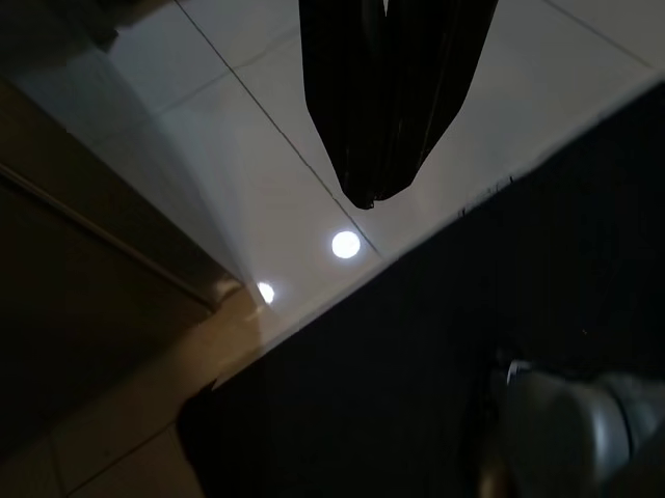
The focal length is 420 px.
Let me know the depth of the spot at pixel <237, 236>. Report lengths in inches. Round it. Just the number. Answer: 31
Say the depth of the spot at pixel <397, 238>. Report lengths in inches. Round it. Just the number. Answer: 30
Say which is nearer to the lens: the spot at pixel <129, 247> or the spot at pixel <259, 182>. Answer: spot at pixel <129, 247>
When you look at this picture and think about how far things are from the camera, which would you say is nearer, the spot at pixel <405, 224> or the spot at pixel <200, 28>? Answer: spot at pixel <405, 224>
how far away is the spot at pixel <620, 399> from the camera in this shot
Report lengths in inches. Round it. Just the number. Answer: 11
